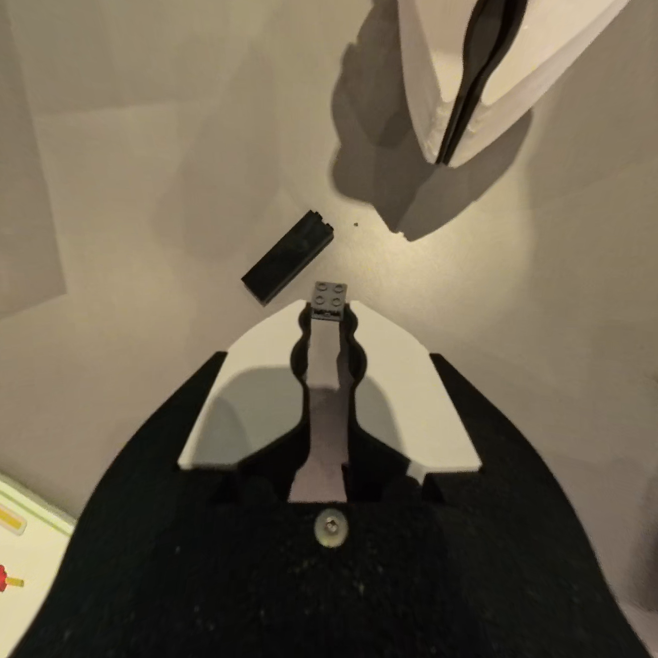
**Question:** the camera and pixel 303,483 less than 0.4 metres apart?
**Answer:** Yes

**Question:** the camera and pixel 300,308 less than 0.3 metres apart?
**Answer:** Yes

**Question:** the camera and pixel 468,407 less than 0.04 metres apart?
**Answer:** No

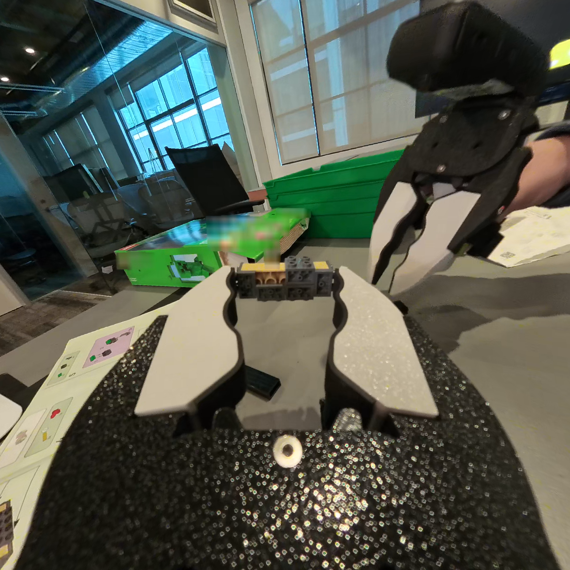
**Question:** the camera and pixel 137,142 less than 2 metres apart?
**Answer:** No

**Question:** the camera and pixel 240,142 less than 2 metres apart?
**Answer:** No

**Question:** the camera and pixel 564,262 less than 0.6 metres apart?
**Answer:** Yes

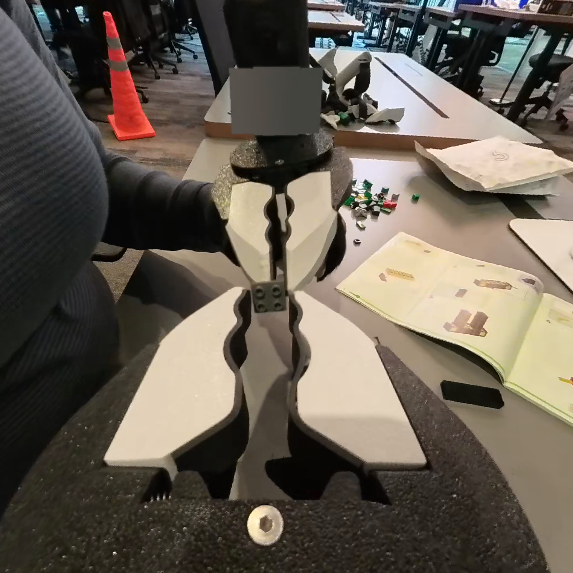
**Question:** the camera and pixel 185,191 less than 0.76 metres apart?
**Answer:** Yes

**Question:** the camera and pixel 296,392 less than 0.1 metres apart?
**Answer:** Yes

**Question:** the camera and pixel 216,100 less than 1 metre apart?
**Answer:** Yes

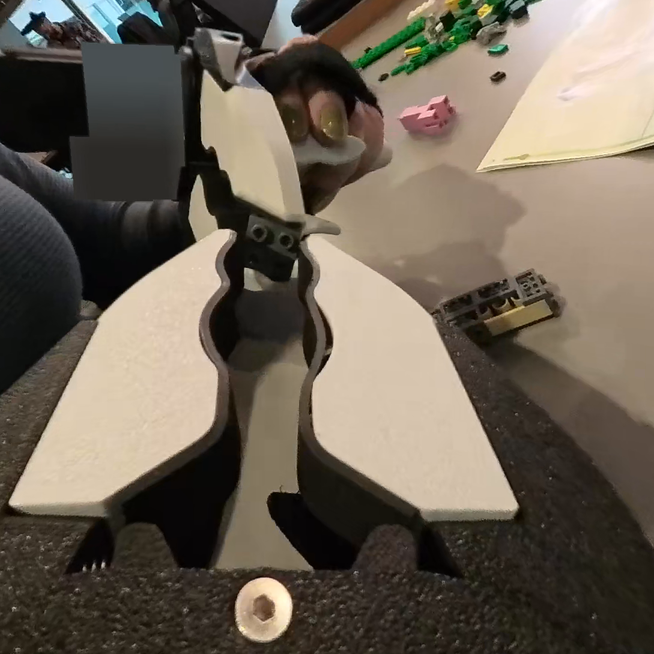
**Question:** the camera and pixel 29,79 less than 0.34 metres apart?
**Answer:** Yes

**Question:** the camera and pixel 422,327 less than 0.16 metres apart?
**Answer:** Yes

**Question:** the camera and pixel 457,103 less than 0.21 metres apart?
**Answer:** No

